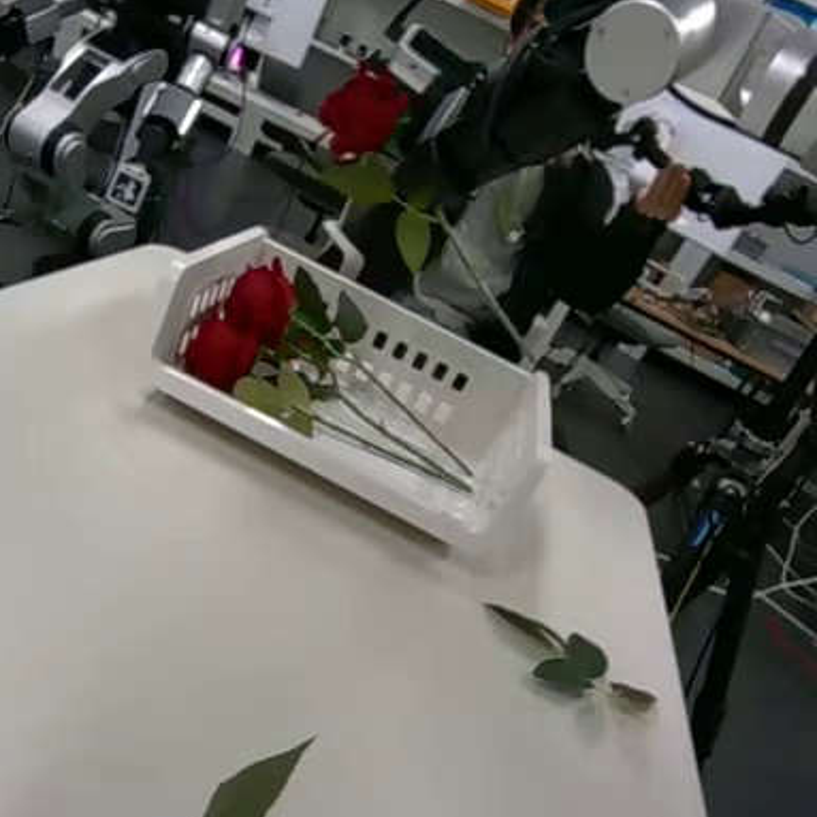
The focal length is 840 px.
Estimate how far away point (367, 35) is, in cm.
563.2
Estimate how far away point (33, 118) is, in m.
2.05
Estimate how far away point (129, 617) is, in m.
0.52
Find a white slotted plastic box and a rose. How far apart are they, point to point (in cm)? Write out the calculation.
White slotted plastic box: pixel (459, 521), depth ≈ 71.5 cm
Rose: pixel (361, 109), depth ≈ 71.5 cm
Difference across the image ≈ 36.3 cm
Depth difference = 71.5 - 71.5 = 0.0 cm
Total distance = √(difference across the image² + depth difference²) = √(36.3² + 0.0²) = 36.3 cm
